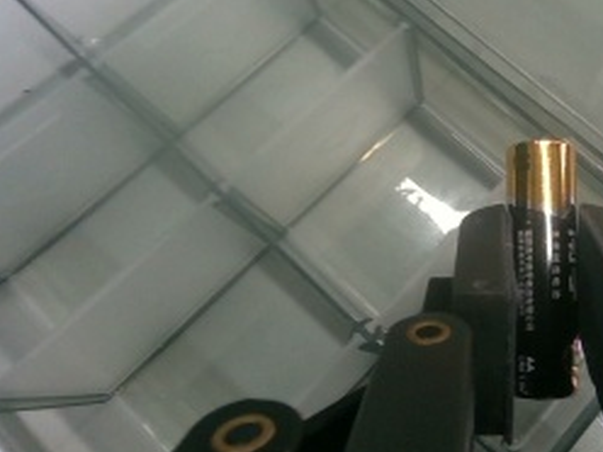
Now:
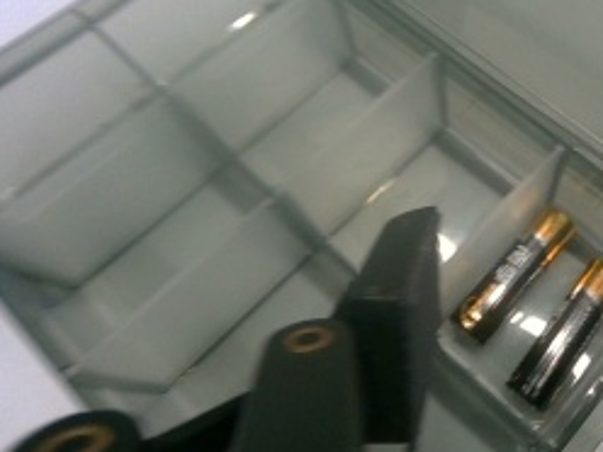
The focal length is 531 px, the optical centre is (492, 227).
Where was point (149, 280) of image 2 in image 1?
[87, 273]
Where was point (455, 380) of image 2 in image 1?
hidden
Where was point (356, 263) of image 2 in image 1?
[316, 256]
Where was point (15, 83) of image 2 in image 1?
out of view
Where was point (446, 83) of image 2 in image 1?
[420, 56]
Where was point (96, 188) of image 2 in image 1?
[11, 174]
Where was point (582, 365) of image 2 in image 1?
hidden
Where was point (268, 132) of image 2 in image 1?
[220, 104]
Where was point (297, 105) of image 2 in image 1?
[254, 74]
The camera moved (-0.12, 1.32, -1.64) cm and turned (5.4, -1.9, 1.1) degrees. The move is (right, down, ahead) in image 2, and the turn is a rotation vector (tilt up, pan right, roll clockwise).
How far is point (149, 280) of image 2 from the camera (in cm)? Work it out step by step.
Match in image 1: (87, 273)
Lens distortion: small
With the camera's turn undone = (87, 273) rotated by (-5.4, 1.9, -1.1) degrees = (111, 330)
Shift in y = 330 - 280 = 50 px
Pixels from centre = 330 - 227 = 103 px
Depth = (focal length · move down - pixels from centre · move ahead) / shift = (531 · 1.32 - 103 · (-1.64)) / 50 = (700.92 - (-168.92)) / 50 = 869.84 / 50 = 17.4 cm
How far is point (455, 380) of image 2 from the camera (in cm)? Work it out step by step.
Match in image 1: hidden, so can't triangulate
Estimated depth ≈ 16.3 cm
